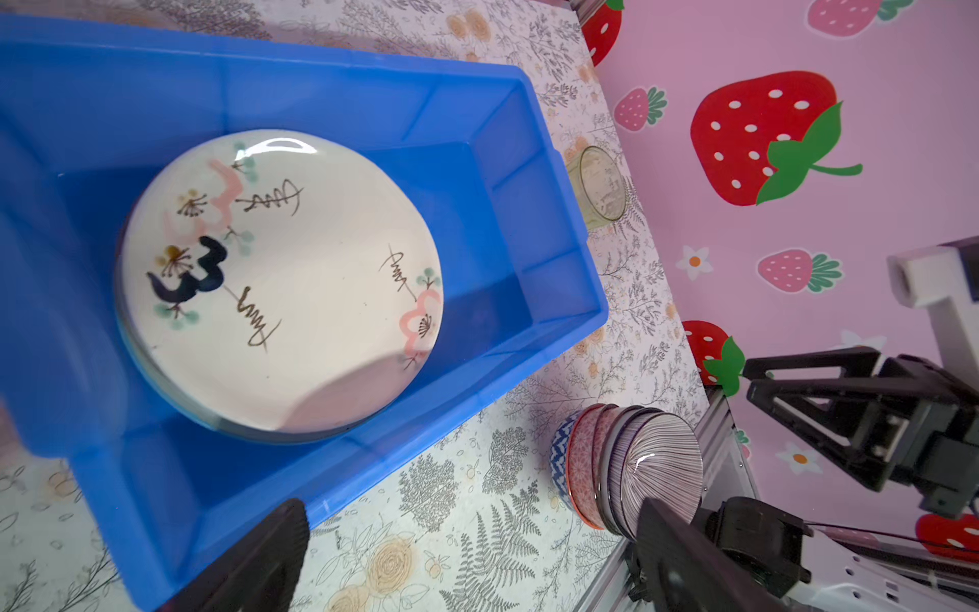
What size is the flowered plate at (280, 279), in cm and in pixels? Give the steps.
Physical size ≈ 20.0 cm
Edge pixels: (243, 435), (318, 137)
Size in the image = √((318 − 243)² + (435 − 137)²) = 307 px
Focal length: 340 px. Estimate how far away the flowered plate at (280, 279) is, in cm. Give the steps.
Distance from the camera = focal length × physical size / size in the image = 340 × 20.0 / 307 = 22.1 cm
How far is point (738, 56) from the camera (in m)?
0.510
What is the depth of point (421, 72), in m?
0.257
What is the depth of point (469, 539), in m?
0.328
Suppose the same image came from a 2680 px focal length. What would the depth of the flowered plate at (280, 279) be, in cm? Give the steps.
Distance from the camera = focal length × physical size / size in the image = 2680 × 20.0 / 307 = 174.6 cm
